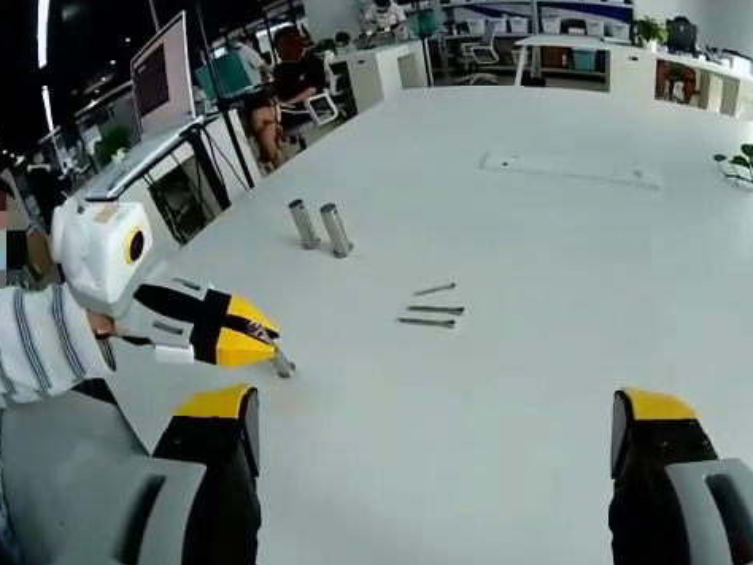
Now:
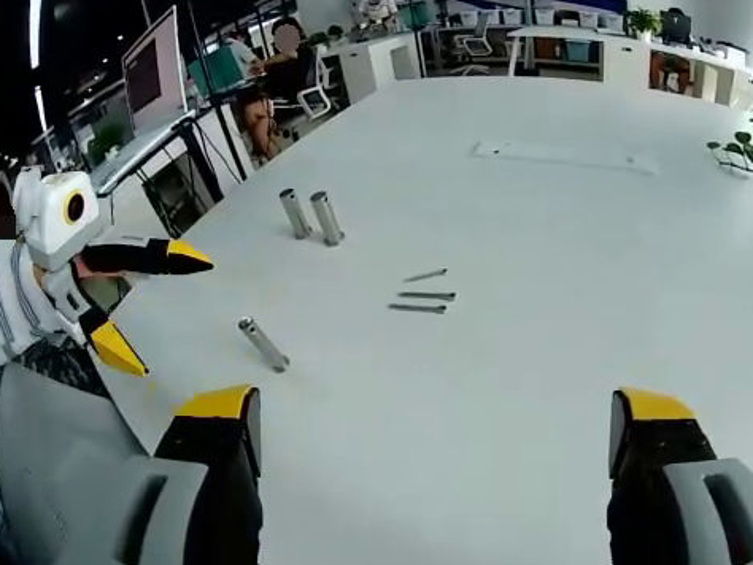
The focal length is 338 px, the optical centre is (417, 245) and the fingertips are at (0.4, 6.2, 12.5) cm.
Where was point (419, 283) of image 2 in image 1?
[428, 297]
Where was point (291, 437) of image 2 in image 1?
[294, 444]
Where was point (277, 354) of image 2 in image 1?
[283, 360]
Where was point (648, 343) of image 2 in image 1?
[652, 352]
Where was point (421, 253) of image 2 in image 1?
[431, 265]
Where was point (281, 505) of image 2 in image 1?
[283, 511]
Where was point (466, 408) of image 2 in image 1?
[473, 420]
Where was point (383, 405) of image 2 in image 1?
[390, 416]
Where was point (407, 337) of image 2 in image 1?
[415, 349]
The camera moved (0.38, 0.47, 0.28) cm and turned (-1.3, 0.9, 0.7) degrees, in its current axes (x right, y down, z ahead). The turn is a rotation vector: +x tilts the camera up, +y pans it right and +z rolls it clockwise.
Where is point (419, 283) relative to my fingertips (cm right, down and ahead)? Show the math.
In image 1: (428, 297)
Lens distortion: small
Without the rotation = (428, 297) rotated by (1.3, -0.9, -0.7) degrees = (423, 289)
Disparity in y = 289 − 283 = 6 px, too small to triangulate
Depth by eye ≈ 32.2 cm
Right of the camera = (x − centre x) × depth / focal length = (419 − 417) × 32.2 / 338 = 0.2 cm
Down from the camera = (y − centre y) × depth / focal length = (283 − 245) × 32.2 / 338 = 3.6 cm
From the fingertips = (right, down, depth) − fingertips = (0.2, 3.6, 32.2) − (0.4, 6.2, 12.5) = (-0.2, -2.6, 19.7) cm
Between the fingers? no
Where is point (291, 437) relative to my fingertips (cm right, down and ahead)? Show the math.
In image 1: (294, 444)
Lens distortion: too large to triangulate
Depth by eye ≈ 21.5 cm
Right of the camera ≈ -9.7 cm
Down from the camera ≈ 14.7 cm
From the fingertips = (right, down, depth) − fingertips = (-9.7, 14.7, 21.5) − (0.4, 6.2, 12.5) = (-10.1, 8.5, 9.0) cm
Between the fingers? no
